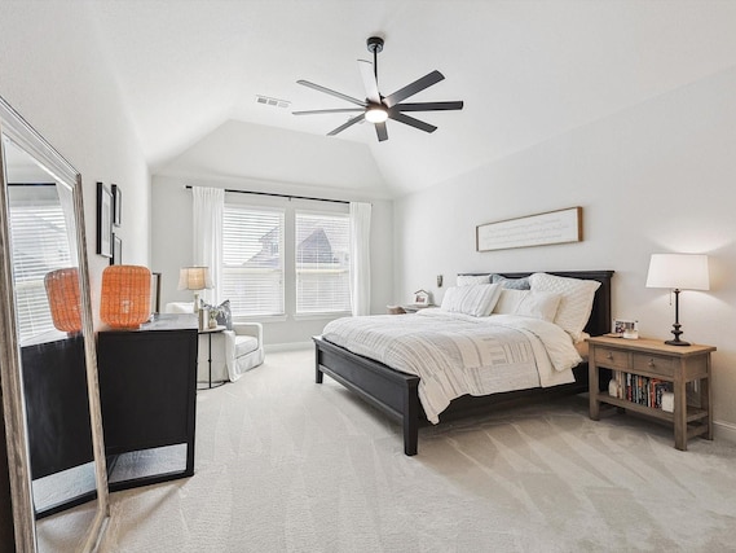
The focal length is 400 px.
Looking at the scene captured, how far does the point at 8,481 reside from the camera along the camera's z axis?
4.47 feet

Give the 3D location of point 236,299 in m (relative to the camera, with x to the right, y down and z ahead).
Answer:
(-1.98, 0.35, 6.14)

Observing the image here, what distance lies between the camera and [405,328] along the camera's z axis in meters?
3.48

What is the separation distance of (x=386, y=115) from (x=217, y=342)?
2.92 metres

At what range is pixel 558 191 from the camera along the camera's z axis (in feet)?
13.6

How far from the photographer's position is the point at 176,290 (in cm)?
570

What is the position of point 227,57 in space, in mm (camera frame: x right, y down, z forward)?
(-1184, -1846, 3440)

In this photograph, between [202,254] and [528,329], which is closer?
[528,329]

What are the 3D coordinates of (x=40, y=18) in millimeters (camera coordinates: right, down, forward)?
(-1254, -990, 1599)

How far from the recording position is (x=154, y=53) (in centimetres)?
292

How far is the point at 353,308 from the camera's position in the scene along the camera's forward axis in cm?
684

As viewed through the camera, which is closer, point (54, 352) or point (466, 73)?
point (54, 352)

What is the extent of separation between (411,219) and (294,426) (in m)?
4.42

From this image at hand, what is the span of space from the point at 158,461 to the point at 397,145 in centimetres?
487

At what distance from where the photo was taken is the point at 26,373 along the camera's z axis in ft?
4.37

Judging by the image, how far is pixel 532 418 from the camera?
128 inches

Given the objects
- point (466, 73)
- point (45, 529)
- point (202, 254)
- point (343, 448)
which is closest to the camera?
point (45, 529)

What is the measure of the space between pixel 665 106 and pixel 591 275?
59.4 inches

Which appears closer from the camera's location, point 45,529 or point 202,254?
point 45,529

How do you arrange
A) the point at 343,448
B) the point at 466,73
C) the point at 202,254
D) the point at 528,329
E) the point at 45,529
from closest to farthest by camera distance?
the point at 45,529 → the point at 343,448 → the point at 528,329 → the point at 466,73 → the point at 202,254

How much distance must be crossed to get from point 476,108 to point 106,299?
3911 mm

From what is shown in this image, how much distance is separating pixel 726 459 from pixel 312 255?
18.1ft

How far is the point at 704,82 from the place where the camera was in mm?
2896
